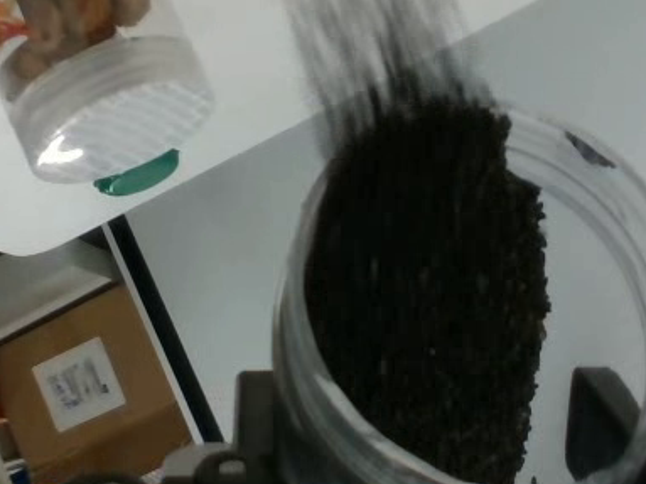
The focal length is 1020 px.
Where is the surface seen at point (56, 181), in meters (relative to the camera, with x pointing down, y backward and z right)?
(-0.020, -0.341, -0.090)

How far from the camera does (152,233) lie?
94.7 cm

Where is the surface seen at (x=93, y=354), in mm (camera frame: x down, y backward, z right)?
(144, -1281, -292)

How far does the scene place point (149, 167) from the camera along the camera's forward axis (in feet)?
1.40

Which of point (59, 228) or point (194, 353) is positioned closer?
point (59, 228)

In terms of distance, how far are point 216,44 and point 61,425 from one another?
2.675ft

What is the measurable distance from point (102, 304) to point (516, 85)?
63.5 centimetres

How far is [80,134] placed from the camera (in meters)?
0.32

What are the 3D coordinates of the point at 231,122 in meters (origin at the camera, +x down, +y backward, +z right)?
(-0.085, -0.721, -0.064)

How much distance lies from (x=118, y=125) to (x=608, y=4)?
65.0 centimetres

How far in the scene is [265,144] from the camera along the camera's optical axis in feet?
3.10

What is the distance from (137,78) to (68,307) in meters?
1.03

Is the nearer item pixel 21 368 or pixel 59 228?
pixel 59 228

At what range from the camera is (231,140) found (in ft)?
2.48

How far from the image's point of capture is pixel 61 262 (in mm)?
1182

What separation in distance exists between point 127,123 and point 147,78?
0.072 feet

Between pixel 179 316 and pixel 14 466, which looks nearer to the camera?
pixel 179 316

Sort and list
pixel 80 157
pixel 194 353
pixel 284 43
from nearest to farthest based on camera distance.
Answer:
pixel 80 157 < pixel 284 43 < pixel 194 353

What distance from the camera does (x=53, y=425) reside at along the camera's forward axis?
1.28 metres

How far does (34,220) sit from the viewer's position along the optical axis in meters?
0.73

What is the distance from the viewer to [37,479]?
127.5 centimetres

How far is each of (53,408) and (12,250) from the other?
56.3 cm

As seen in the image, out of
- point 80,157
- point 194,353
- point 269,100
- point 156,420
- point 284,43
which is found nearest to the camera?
point 80,157
